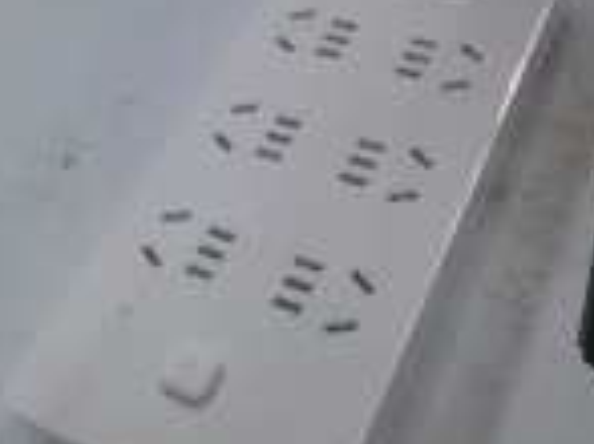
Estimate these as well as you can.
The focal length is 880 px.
From where the picture was taken, pixel 410,429 is about 23 cm away.
Seen from the camera, pixel 22,151 lies further off than pixel 200,159 by about 5 cm.
Comparing how far pixel 272,74 and pixel 426,393 are from the camera, the nearer is pixel 426,393.
